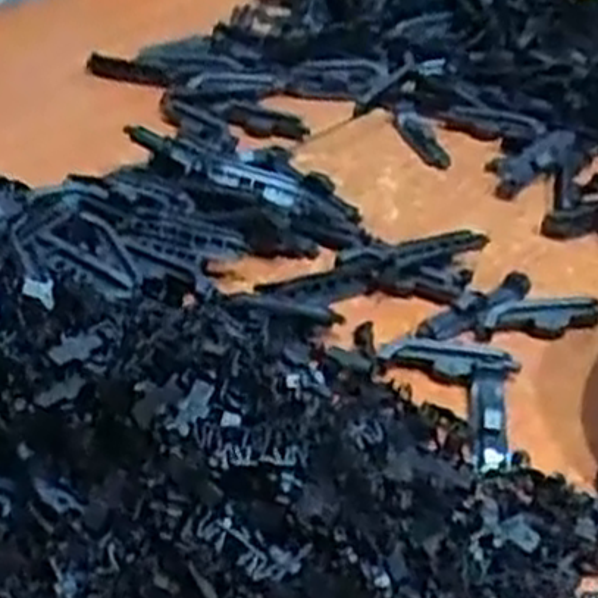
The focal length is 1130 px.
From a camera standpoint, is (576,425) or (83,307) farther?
(576,425)

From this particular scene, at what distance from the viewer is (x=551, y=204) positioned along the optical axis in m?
0.744

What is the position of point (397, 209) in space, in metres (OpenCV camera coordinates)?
(0.064, -0.059, 0.749)

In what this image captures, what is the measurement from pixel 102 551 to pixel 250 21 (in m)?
0.604

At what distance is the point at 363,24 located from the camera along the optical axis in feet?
3.010

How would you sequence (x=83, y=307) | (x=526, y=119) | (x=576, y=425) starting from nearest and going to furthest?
(x=83, y=307) → (x=576, y=425) → (x=526, y=119)

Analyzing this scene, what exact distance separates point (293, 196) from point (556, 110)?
228mm

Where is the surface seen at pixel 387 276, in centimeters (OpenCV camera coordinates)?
(5.1, -1.3, 66.6)

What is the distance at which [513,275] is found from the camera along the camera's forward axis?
0.666m

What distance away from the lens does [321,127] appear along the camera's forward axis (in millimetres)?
828

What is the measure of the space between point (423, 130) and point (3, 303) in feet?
1.320

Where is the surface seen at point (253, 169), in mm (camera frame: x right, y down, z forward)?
(-30, -84, 735)

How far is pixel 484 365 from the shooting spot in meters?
0.603

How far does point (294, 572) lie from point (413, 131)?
1.503 ft

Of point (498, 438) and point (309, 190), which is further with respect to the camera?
point (309, 190)

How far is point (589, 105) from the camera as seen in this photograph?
82.0cm

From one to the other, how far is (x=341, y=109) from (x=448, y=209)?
0.142m

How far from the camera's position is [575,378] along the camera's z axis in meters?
0.621

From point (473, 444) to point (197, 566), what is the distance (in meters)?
0.174

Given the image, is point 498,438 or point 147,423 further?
point 498,438

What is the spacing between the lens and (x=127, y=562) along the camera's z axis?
45.5 centimetres

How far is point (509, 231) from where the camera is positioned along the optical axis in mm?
736

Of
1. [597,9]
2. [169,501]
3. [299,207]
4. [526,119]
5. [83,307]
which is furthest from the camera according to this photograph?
[597,9]
